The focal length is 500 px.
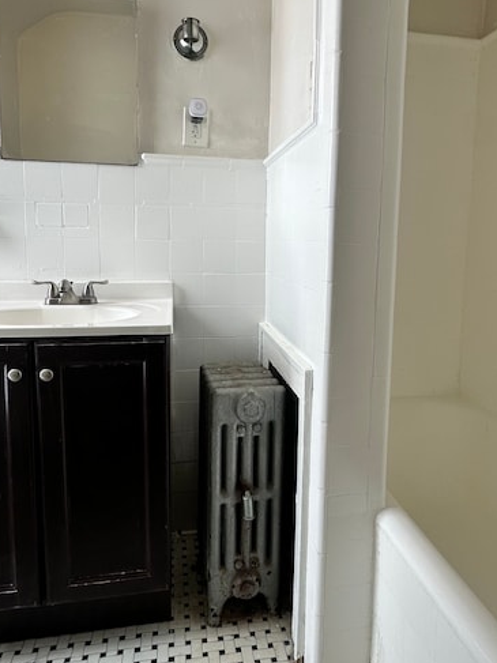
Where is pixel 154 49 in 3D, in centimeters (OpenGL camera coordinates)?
(-33, 100, -167)

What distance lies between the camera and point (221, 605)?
1.55 metres

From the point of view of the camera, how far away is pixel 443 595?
96 cm

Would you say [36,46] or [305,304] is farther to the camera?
[36,46]

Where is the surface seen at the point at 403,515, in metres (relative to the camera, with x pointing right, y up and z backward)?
(0.38, -0.44, -1.23)

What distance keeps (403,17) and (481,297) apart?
117 cm

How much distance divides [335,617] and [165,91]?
1695 mm

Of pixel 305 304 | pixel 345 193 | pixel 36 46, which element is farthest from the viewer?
pixel 36 46

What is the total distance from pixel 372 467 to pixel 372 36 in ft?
3.28

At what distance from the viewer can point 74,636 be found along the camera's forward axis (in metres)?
1.53

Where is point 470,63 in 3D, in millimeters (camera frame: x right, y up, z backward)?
(871, 1059, -1836)

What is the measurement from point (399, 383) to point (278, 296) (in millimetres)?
689

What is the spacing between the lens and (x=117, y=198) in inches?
68.3

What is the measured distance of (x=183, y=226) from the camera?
5.87 feet

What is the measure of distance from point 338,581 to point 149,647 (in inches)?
24.1

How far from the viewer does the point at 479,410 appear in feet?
6.23

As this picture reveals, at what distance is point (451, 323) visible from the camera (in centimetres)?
201

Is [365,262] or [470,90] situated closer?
[365,262]

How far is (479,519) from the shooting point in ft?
5.67

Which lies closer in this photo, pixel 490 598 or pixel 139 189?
pixel 490 598

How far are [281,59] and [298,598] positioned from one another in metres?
1.64

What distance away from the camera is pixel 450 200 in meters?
1.92

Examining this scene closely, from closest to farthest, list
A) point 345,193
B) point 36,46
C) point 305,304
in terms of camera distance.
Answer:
1. point 345,193
2. point 305,304
3. point 36,46
